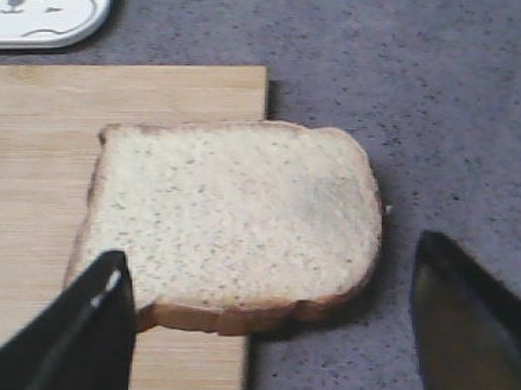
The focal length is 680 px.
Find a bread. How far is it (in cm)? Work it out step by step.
Location: (245, 224)
Edges: (81, 227), (379, 227)
Size in the image = 379 − 81 = 298 px
Real size ≈ 13.5 cm
Depth = focal length × real size / size in the image = 680 × 13.5 / 298 = 30.8 cm
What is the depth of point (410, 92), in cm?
40.9
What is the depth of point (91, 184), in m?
0.33
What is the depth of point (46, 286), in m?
0.31
